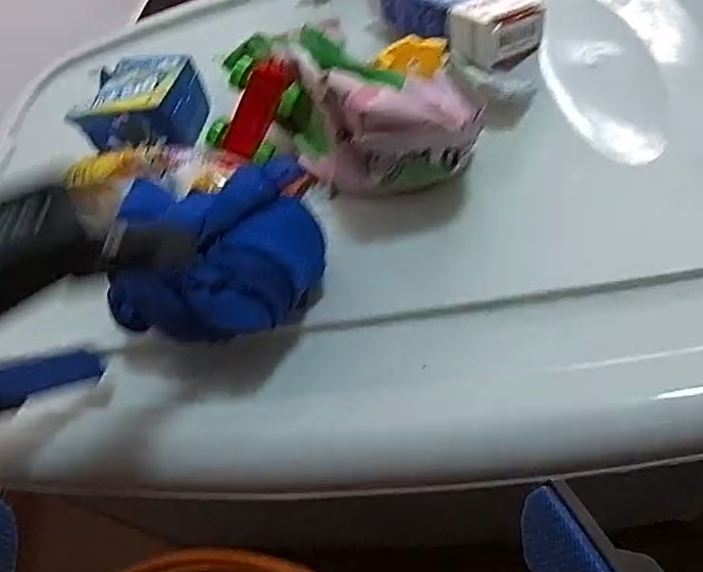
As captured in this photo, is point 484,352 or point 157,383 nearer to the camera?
point 484,352

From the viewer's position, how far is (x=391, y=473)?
0.23 m

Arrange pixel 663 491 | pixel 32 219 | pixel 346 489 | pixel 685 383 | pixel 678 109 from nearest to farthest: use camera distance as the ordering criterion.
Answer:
1. pixel 32 219
2. pixel 685 383
3. pixel 346 489
4. pixel 678 109
5. pixel 663 491

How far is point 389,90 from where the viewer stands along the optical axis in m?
0.25

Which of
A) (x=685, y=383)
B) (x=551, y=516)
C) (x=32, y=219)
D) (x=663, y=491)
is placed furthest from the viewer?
(x=663, y=491)

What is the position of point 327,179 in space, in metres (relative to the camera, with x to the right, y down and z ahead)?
(-0.012, -0.055, 0.321)

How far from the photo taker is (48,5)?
0.97 metres

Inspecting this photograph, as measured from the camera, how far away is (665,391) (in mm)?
207

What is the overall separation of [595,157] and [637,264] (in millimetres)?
68

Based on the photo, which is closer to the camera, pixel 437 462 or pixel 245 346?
pixel 437 462

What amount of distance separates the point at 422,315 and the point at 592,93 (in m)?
0.17

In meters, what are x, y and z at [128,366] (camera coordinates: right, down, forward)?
(-0.109, 0.039, 0.291)

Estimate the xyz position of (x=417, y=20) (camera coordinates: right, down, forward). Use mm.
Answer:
(45, -166, 368)

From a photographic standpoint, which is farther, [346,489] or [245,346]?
[245,346]

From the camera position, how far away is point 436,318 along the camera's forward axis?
0.26 meters

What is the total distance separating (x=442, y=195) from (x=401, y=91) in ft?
0.21

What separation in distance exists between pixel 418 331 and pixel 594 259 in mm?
82

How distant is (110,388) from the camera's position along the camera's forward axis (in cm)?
28.6

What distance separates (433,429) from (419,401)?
0.041 feet

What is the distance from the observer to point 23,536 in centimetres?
67.5

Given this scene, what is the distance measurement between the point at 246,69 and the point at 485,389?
21.8 centimetres

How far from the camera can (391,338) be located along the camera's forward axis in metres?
0.26

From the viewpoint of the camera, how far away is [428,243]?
0.29 meters
